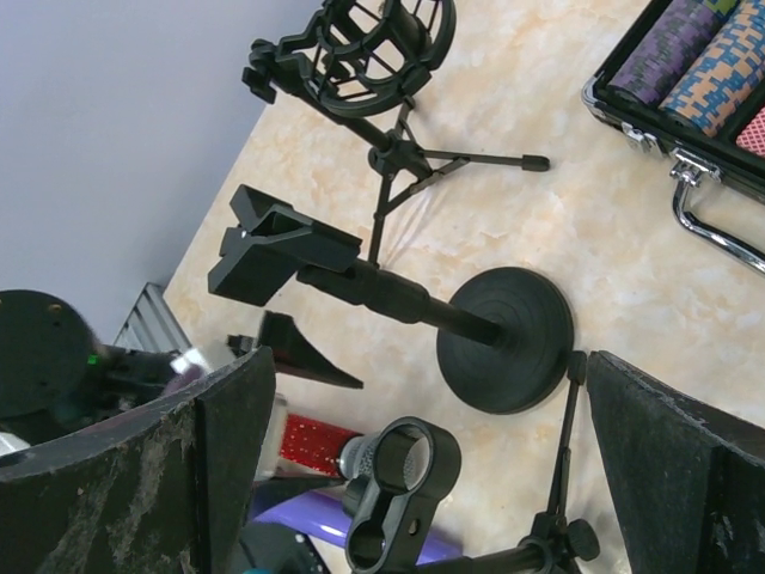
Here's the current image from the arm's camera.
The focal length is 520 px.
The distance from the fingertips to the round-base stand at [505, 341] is 227 millimetres.
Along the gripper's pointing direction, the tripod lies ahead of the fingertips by 277 millimetres.
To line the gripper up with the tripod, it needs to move 32 millimetres to the left.
